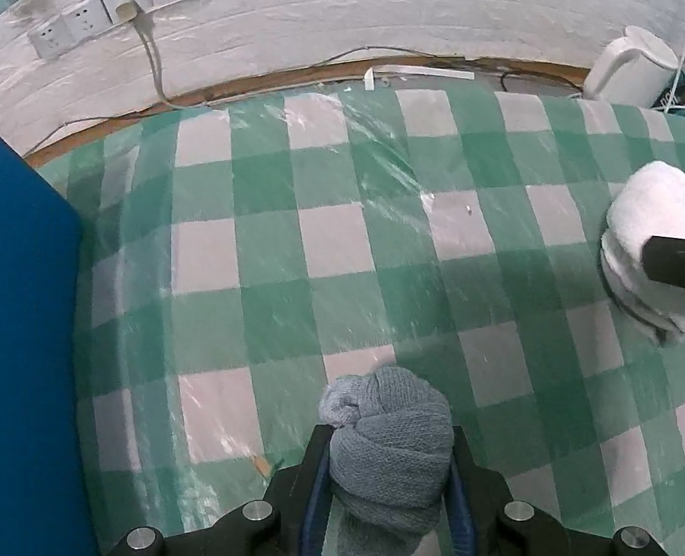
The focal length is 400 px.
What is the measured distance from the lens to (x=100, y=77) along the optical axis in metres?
0.606

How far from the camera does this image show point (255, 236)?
173mm

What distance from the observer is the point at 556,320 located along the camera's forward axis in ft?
0.553

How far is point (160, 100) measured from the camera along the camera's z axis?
0.707m

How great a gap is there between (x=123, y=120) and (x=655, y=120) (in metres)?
0.901

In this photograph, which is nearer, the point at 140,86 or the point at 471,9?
the point at 471,9

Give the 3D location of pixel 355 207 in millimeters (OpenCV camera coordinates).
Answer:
(6, -33, 183)

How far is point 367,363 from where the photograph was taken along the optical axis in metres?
0.158

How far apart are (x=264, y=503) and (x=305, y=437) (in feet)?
0.235

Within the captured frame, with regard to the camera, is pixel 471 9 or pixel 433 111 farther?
pixel 471 9

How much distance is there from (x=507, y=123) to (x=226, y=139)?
0.150 m

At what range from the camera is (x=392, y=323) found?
0.165 meters

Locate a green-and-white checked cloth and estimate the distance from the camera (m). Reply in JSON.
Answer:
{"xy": [272, 261], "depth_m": 0.170}

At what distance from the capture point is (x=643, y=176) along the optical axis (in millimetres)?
143

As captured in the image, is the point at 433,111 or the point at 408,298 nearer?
the point at 408,298

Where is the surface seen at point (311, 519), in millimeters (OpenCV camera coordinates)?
(-8, 50, 71)

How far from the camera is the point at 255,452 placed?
13.8 centimetres

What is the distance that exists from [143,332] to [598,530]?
0.228m
